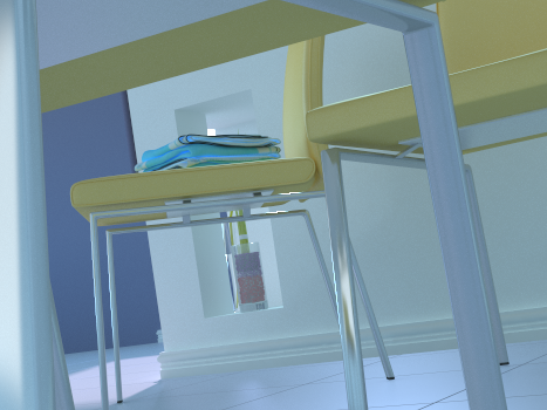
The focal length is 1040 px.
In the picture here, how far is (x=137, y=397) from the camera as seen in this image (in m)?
2.01

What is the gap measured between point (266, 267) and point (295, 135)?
879 millimetres

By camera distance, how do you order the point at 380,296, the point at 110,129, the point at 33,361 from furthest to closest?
the point at 110,129 > the point at 380,296 > the point at 33,361

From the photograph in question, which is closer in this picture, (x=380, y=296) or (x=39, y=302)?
(x=39, y=302)

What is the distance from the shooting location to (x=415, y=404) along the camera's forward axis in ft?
4.23

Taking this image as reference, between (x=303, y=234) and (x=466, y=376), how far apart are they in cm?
159

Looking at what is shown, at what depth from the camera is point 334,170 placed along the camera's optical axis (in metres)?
1.27

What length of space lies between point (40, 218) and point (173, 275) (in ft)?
7.01

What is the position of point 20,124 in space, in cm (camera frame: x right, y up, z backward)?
(-8, 2, -33)

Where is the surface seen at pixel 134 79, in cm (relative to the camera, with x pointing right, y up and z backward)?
(-10, 9, -78)

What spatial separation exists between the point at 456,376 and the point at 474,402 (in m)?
0.89

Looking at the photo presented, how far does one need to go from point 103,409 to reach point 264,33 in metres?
1.01

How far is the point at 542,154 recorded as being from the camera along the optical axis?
199 cm

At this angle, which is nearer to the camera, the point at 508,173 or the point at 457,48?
the point at 457,48

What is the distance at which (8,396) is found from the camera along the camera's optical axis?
31cm

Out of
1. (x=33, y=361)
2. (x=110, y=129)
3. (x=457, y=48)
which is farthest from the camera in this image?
(x=110, y=129)

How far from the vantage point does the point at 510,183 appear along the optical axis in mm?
2028

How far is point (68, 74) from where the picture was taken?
73 cm

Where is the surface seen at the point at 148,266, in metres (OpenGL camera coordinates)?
(-0.64, -0.31, -5.25)

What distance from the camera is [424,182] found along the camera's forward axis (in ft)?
6.96

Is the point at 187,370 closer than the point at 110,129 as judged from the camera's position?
Yes

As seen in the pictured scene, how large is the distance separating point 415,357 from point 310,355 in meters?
0.31

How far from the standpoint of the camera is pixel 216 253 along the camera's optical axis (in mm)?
2489
